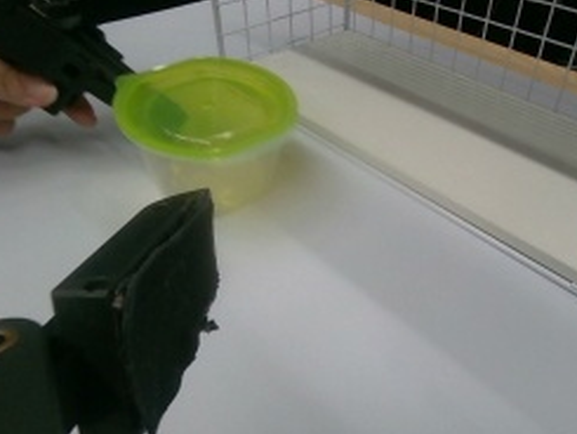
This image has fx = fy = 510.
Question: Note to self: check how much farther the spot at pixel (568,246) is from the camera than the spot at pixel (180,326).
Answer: 19 cm more distance.

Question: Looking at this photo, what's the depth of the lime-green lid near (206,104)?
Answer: Its depth is about 35 cm.

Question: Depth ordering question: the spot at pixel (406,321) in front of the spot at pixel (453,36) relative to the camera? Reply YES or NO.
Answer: YES

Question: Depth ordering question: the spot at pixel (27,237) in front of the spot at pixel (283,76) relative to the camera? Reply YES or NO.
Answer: YES

